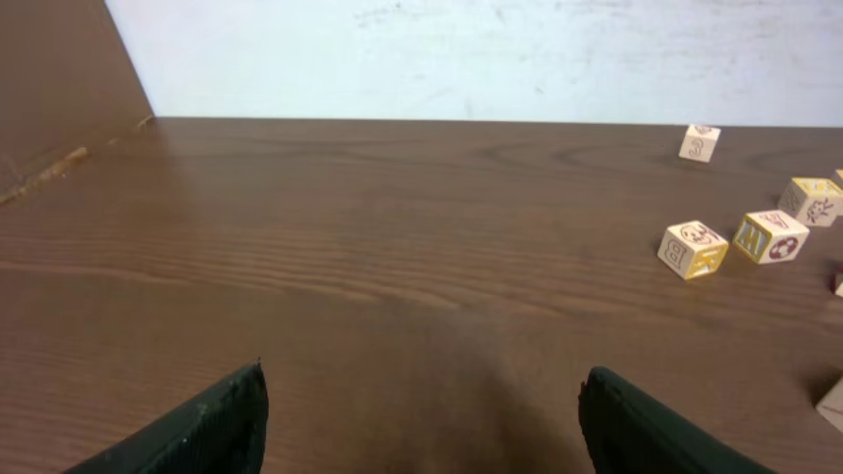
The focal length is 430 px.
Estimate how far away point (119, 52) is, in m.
0.59
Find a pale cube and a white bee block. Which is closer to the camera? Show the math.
Pale cube: at (771, 236), depth ~ 31.5 cm
White bee block: at (701, 136), depth ~ 45.0 cm
Depths: 31.5 < 45.0
Closer to the camera: pale cube
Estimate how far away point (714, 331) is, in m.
0.28
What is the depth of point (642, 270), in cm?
33.3
